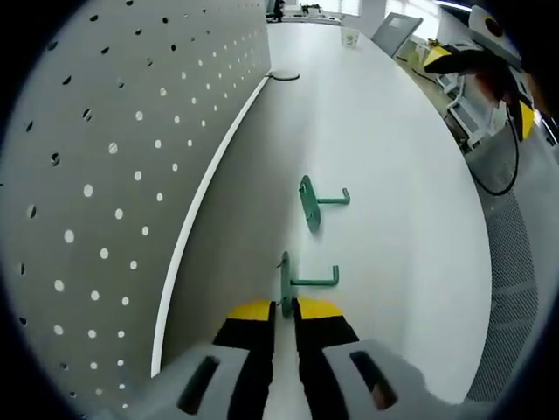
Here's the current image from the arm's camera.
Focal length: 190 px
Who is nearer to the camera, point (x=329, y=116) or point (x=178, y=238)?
Pretty sure it's point (x=178, y=238).
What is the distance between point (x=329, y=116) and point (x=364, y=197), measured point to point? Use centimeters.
Estimated: 12.3 cm.
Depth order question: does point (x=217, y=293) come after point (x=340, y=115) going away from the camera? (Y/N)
N
